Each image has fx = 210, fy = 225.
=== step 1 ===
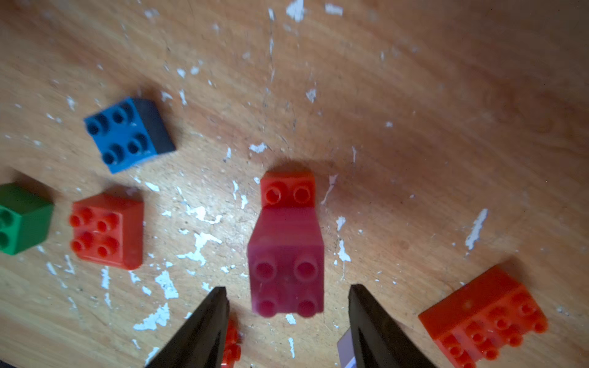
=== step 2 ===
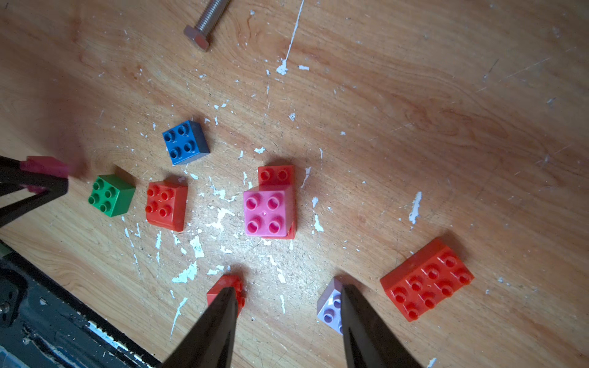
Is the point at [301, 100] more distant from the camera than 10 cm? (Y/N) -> Y
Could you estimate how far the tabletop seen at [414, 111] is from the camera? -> 18.2 cm
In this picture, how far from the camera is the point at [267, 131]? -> 20.6 cm
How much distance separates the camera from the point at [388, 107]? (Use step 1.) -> 12.5 cm
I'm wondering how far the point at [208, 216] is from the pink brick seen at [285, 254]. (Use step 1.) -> 8.4 cm
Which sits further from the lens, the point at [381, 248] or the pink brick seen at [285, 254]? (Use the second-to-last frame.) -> the point at [381, 248]
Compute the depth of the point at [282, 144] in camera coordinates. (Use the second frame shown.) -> 20.4 cm
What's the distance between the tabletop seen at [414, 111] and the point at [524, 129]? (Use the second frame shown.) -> 8.6 cm
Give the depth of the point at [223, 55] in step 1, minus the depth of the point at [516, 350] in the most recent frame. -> -6.1 cm
